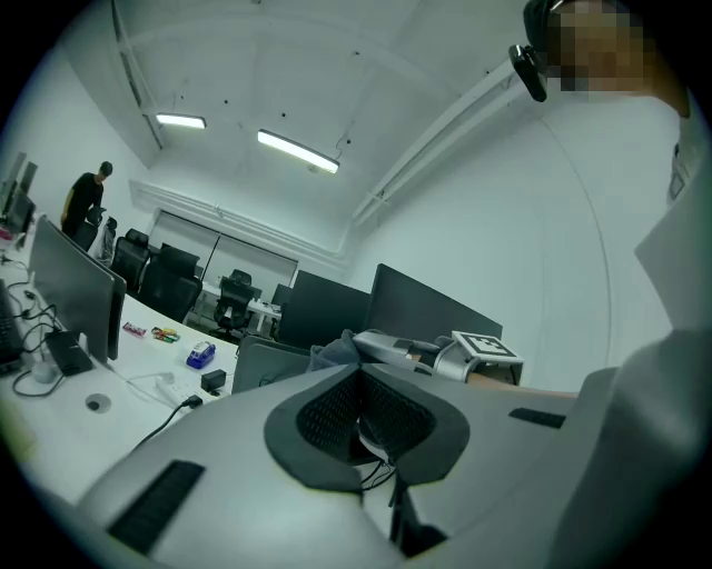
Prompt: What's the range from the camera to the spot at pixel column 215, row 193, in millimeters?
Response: approx. 2545 millimeters

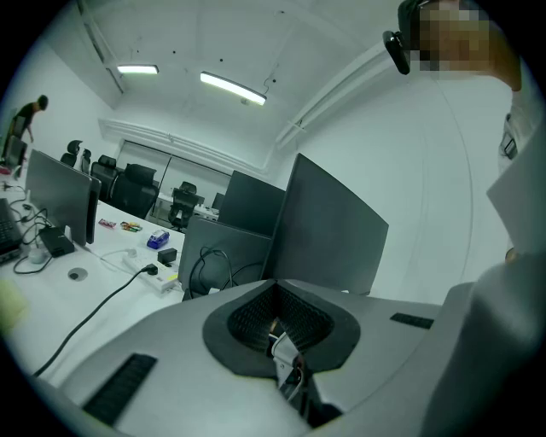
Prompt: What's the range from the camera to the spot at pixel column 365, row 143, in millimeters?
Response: approx. 1076 millimeters

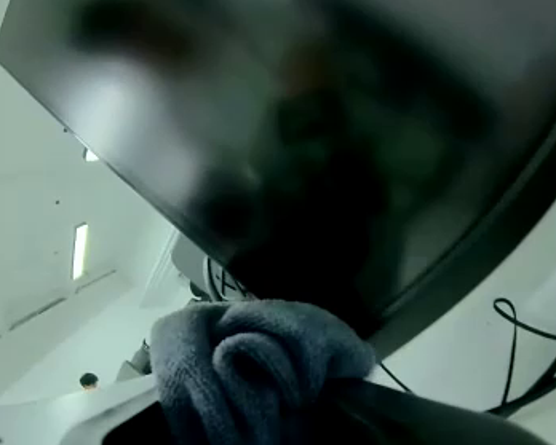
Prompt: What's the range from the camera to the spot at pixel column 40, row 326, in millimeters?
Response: approx. 2882 millimeters

